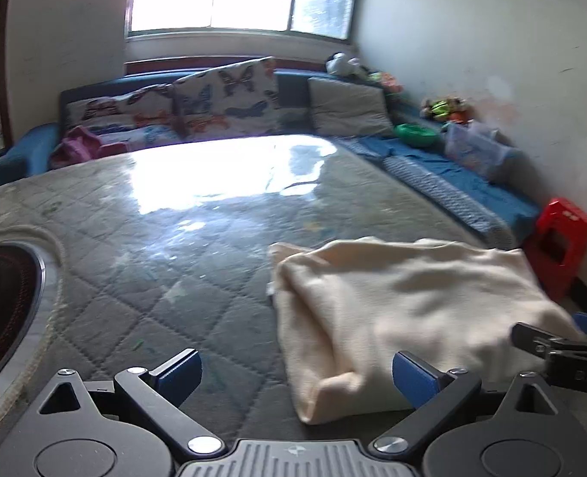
The spot at [332, 39] closer than 5400 mm to the lens? Answer yes or no.
Yes.

depth check: the spot at [499, 356] vs the spot at [464, 297], which is farther
The spot at [464, 297].

is the camera less than 620 mm away from the spot at [85, 154]
Answer yes or no.
No.

